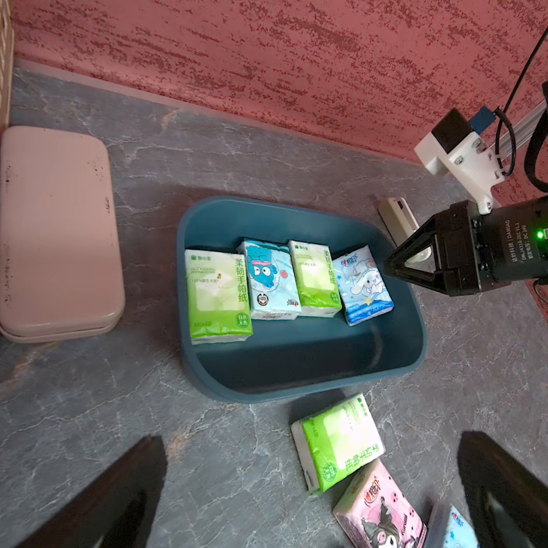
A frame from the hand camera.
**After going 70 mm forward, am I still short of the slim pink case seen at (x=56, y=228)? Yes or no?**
yes

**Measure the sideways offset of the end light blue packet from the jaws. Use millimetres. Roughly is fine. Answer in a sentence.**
The left/right gap between the gripper fingers and the end light blue packet measures 56 mm to the right.

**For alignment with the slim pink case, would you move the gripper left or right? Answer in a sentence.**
In this image, the slim pink case sits on the gripper's left.

